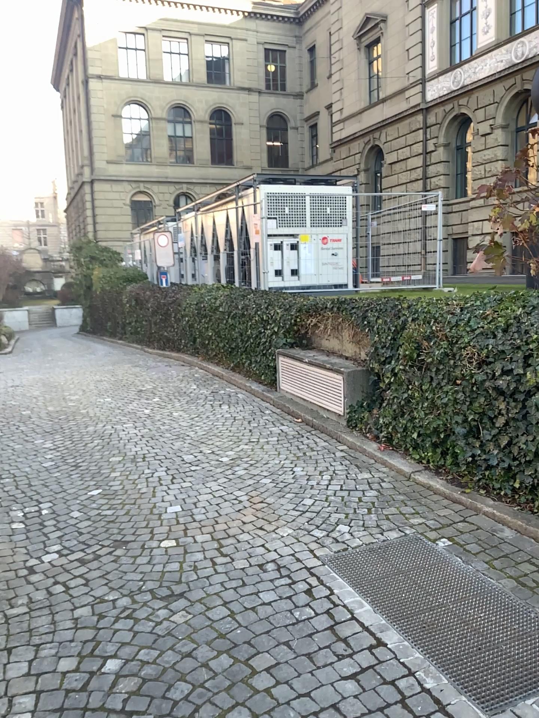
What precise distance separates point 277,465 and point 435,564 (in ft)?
6.18

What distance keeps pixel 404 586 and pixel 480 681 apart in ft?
2.32

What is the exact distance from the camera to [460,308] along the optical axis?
4383 mm

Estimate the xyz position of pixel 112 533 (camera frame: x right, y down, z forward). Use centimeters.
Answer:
(-98, 115, 377)

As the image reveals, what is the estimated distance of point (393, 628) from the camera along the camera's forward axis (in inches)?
104

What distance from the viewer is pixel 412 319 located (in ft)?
15.8

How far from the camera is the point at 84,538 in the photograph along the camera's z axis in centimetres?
369

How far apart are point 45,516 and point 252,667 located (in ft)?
7.08

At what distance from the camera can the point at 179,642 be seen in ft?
8.65

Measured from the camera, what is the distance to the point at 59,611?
9.54ft

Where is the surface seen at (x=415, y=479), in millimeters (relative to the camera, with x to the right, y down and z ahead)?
(1082, 946, 4398)

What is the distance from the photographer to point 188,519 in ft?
12.9

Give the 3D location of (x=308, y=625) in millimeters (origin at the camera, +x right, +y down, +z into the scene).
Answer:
(184, 1246, 2715)

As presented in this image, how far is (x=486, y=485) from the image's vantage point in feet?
12.9

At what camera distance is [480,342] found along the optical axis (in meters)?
4.04

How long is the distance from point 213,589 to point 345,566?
715 millimetres

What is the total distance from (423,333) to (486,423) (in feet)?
2.89
